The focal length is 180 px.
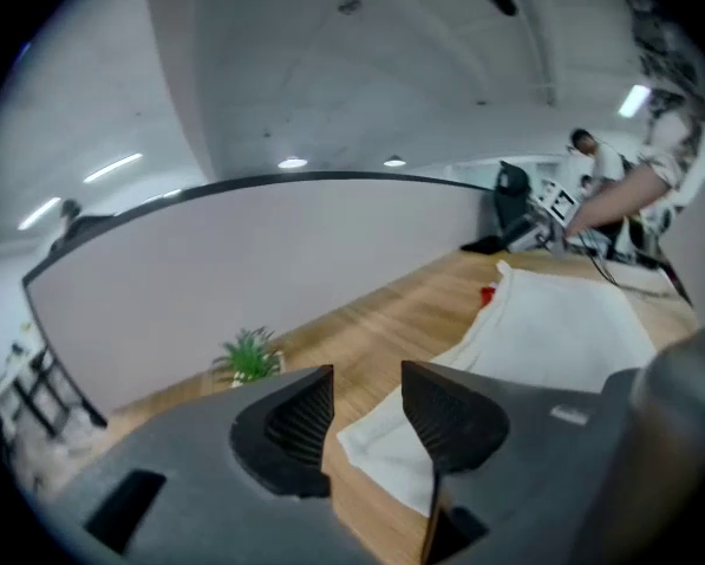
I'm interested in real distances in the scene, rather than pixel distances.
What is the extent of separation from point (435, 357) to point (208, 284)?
30.6 centimetres

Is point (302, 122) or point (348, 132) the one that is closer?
point (302, 122)

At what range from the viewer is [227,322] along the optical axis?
0.763 feet

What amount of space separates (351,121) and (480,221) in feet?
15.99

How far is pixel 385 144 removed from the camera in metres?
4.88

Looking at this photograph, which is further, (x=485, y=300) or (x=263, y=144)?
(x=263, y=144)

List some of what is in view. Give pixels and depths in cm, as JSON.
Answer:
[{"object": "curved grey partition", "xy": [274, 264], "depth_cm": 25.7}]

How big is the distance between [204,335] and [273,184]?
0.782 feet

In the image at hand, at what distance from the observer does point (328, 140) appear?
4.32 meters

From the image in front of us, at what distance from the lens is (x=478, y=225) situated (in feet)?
2.22

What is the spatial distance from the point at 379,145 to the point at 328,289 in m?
6.57

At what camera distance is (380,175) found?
0.33 meters

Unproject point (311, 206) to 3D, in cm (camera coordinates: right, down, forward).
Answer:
(-6.6, -12.0, 26.6)

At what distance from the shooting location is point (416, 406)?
78 mm

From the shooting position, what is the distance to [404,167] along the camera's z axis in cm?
531.0

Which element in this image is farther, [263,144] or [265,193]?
[263,144]

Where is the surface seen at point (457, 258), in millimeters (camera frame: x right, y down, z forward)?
(321, -74, 492)

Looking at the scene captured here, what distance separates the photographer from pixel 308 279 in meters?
0.29
